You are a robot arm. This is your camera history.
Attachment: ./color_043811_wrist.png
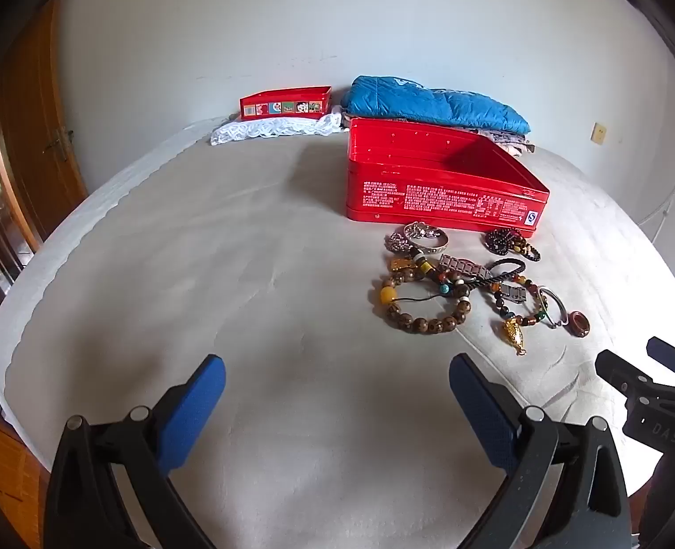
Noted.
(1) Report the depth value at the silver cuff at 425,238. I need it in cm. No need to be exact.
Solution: 27 centimeters.
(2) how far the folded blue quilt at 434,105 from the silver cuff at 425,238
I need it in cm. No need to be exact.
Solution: 45 centimeters.
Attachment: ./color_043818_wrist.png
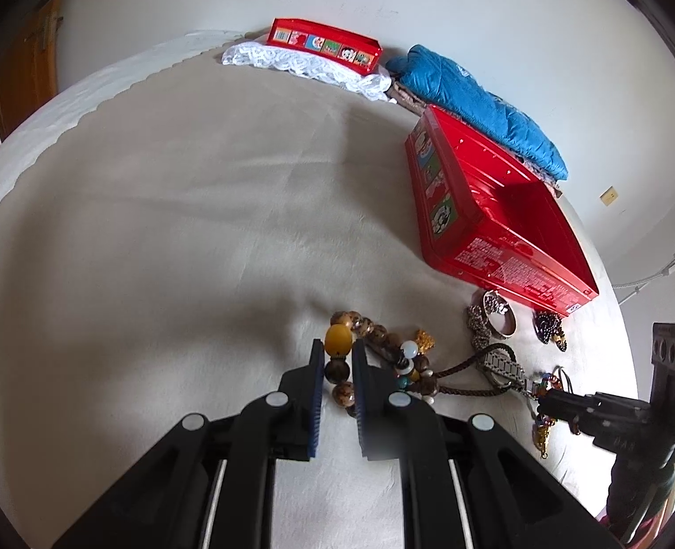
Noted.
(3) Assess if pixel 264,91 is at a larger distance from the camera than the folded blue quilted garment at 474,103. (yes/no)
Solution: No.
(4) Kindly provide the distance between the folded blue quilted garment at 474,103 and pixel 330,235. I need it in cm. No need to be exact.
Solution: 47 centimeters.
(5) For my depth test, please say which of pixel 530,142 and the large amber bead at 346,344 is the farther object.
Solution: Pixel 530,142.
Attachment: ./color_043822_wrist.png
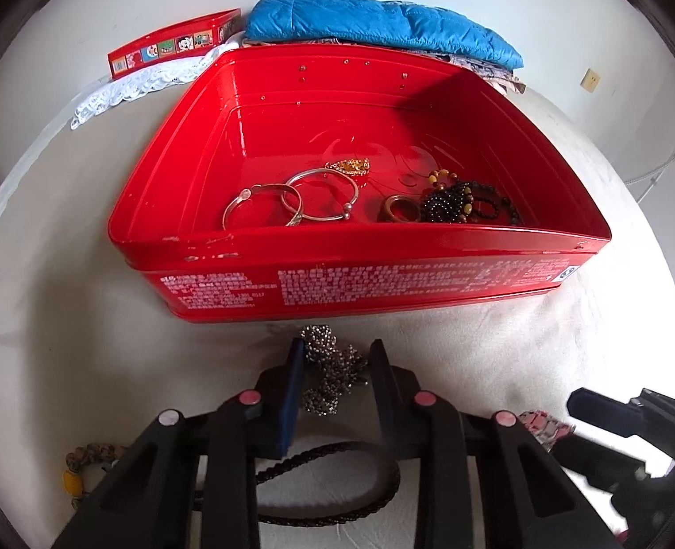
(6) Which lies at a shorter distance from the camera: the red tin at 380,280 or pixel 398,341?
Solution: The red tin at 380,280.
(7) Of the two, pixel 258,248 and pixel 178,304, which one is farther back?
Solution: Pixel 178,304.
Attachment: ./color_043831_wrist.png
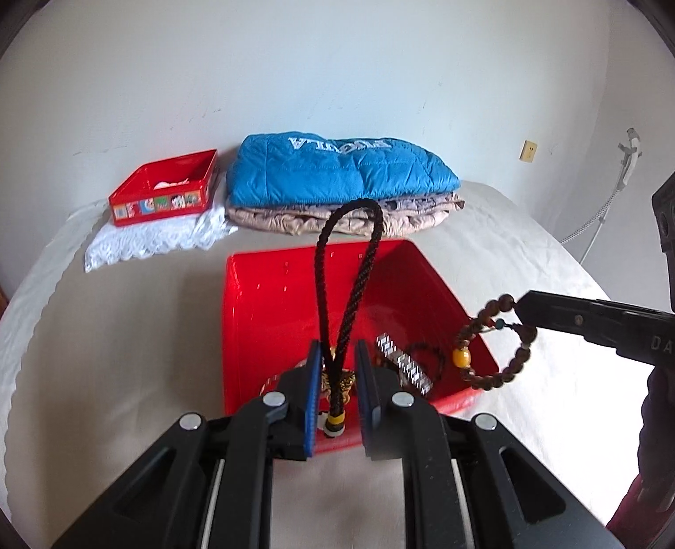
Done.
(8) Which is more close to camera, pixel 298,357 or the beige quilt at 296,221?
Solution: Pixel 298,357.
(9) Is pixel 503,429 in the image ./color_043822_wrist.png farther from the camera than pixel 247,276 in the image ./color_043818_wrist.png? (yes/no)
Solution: No.
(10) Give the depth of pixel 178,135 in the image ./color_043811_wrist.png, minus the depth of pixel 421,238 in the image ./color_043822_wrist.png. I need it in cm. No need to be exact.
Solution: 63 centimeters.
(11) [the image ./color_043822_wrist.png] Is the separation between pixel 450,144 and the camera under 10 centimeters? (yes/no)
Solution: No.
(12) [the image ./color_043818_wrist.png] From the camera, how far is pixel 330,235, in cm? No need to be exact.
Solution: 19 centimeters.
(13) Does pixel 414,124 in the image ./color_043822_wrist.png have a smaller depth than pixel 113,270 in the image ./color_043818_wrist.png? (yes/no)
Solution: No.
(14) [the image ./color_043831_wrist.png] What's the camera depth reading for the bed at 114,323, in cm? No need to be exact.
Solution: 29 centimeters.
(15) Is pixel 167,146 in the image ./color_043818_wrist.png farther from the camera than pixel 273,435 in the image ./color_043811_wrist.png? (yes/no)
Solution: Yes.
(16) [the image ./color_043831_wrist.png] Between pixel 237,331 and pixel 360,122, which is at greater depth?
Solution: Pixel 360,122.
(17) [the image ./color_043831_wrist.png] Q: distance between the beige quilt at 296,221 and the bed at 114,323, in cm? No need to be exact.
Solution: 35 centimeters.
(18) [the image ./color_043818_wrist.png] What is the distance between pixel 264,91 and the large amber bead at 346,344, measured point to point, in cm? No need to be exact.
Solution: 35 centimeters.
